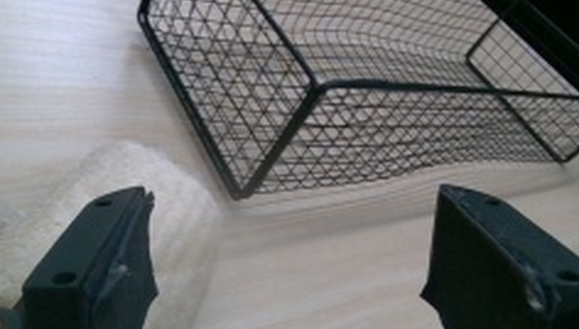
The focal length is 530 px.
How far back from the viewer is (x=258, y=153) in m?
0.299

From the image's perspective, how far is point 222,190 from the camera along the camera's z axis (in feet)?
0.871

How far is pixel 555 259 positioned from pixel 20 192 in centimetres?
19.6

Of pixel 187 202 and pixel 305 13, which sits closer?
pixel 187 202

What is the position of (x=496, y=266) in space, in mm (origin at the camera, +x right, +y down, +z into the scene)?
(30, 15, 81)

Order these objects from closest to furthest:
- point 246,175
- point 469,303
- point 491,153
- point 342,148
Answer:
point 469,303 < point 246,175 < point 342,148 < point 491,153

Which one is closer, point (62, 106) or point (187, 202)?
point (187, 202)

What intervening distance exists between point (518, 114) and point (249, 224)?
0.361 m

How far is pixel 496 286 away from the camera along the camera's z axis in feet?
0.266

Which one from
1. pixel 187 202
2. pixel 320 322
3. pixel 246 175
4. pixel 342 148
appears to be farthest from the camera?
pixel 342 148

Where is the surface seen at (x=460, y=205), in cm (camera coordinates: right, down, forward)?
(2.9, 0.7, 9.3)

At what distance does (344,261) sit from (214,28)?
0.188 m

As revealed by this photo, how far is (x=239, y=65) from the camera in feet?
1.135

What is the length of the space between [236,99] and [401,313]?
0.154m

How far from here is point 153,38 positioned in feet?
1.029

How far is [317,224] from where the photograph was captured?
284mm

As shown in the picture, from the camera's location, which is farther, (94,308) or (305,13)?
(305,13)

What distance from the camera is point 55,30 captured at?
0.286 meters

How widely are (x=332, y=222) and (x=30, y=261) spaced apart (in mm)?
186

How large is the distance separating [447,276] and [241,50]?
0.294 meters

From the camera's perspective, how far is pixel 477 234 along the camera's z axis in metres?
0.087

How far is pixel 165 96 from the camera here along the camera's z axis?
0.962 feet

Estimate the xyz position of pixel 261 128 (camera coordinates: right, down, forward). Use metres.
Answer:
(-0.017, -0.021, 0.315)
